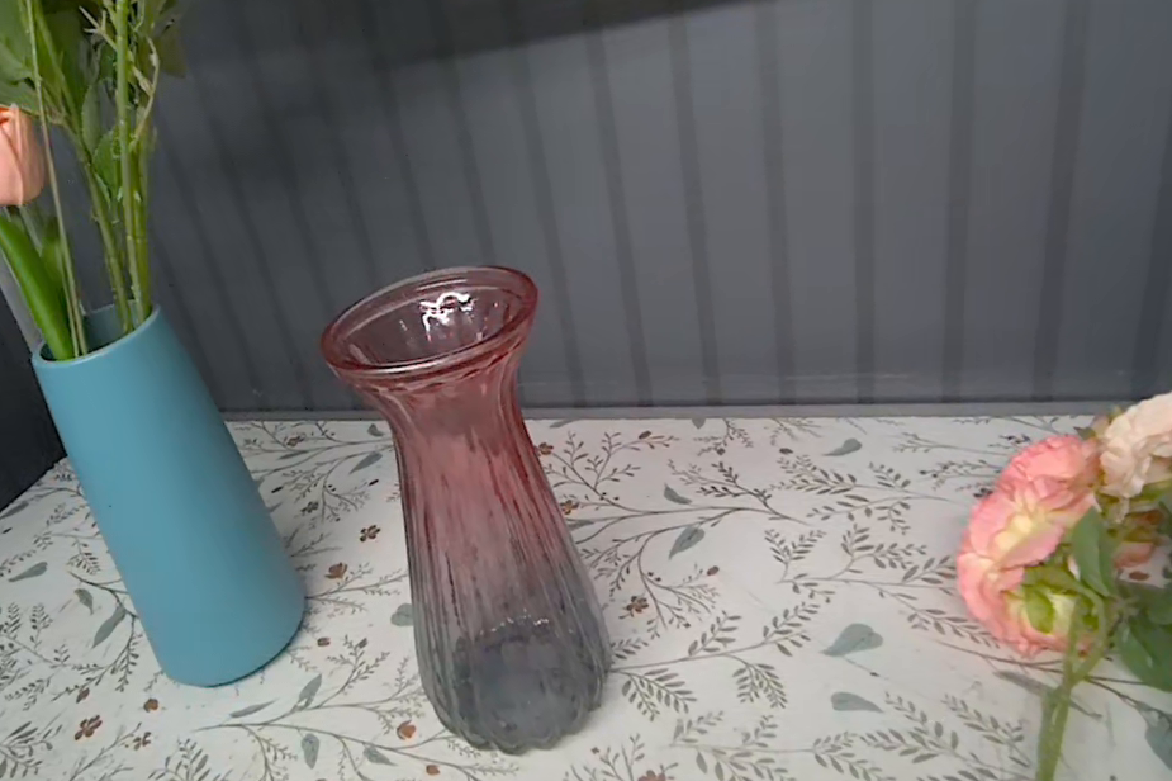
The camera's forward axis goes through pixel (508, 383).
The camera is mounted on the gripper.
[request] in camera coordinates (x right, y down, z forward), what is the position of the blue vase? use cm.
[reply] [-14.9, 12.0, 49.9]
